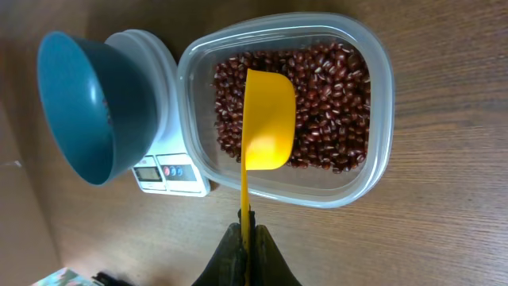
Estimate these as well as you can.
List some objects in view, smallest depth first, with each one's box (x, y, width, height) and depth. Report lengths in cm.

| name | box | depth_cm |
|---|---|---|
| clear plastic container | [178, 13, 216, 195] | 18.6 |
| white kitchen scale | [106, 29, 104, 168] | 34.8 |
| teal bowl | [37, 32, 120, 153] | 36.2 |

